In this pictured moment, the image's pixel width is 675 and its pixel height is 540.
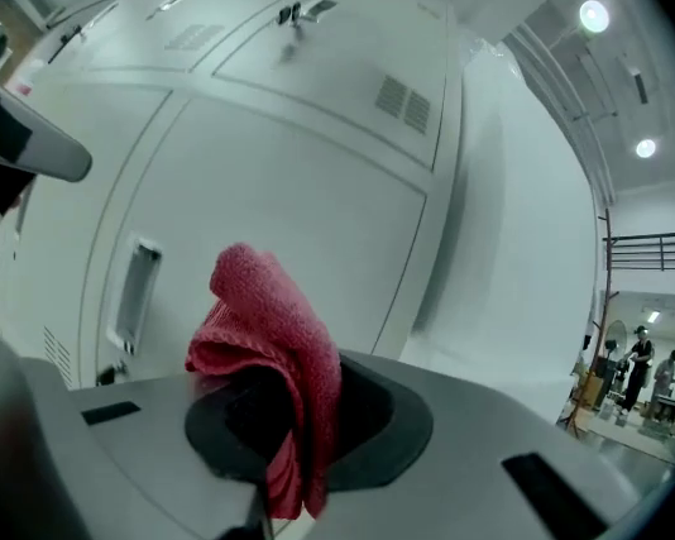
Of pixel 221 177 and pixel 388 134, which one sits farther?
pixel 388 134

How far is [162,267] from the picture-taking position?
0.400ft

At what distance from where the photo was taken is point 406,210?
0.172 metres

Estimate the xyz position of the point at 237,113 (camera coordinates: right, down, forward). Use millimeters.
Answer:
(-92, -148, 132)

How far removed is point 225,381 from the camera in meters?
0.068

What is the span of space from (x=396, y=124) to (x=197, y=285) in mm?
248

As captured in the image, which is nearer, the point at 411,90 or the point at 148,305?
the point at 148,305

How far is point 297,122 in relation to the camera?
0.146 m

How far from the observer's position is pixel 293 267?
0.488 feet

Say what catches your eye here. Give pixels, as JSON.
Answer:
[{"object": "recessed handle", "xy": [137, 291]}]

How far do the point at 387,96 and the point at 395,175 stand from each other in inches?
4.18

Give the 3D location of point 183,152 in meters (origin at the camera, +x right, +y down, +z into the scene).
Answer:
(-0.137, -0.106, 0.122)

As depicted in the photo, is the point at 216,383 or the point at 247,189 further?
the point at 247,189

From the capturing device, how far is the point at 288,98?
14.3 centimetres

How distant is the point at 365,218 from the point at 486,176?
174 mm

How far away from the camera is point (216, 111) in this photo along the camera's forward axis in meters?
0.126

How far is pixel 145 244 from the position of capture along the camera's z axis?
0.383ft

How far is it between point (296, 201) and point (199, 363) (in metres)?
0.130
